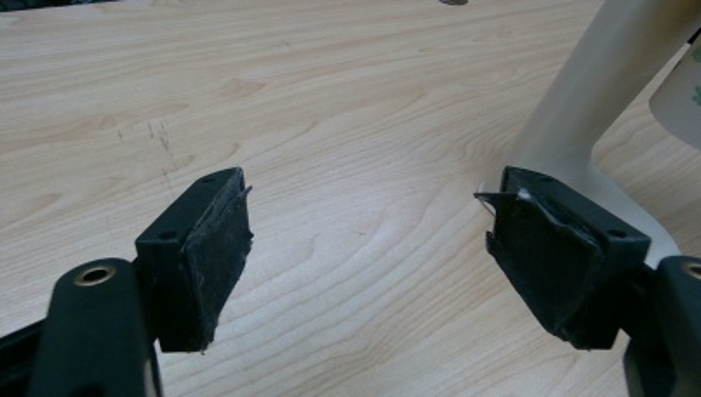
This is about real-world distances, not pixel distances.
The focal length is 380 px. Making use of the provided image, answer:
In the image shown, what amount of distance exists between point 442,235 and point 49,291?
0.229 meters

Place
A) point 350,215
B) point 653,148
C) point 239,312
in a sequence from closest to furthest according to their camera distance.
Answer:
point 239,312
point 350,215
point 653,148

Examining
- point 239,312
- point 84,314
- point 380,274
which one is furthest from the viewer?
point 380,274

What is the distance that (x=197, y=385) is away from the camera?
0.178 m

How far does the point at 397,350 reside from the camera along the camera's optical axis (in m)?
0.201

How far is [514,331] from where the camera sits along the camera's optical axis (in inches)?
8.53

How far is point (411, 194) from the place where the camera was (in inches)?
10.72

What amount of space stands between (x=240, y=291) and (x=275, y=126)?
0.140 metres

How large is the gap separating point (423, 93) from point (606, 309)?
302mm

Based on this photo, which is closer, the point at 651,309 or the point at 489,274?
the point at 651,309

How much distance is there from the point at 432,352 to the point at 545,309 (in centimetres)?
13.2

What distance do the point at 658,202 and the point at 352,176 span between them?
24.6 cm

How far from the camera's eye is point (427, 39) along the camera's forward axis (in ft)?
1.367

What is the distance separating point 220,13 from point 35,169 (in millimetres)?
242

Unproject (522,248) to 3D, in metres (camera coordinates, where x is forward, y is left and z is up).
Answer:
(0.094, -0.043, -0.012)

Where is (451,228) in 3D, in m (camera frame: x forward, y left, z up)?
(0.257, -0.068, -0.021)

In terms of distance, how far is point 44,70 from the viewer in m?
0.302

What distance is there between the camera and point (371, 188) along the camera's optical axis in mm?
270

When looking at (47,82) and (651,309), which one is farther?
(47,82)

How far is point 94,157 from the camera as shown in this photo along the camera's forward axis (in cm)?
25.4

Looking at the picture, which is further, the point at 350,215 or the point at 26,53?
the point at 26,53

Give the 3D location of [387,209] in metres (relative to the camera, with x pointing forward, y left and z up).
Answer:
(0.260, -0.025, -0.008)

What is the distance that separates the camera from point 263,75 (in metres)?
0.336
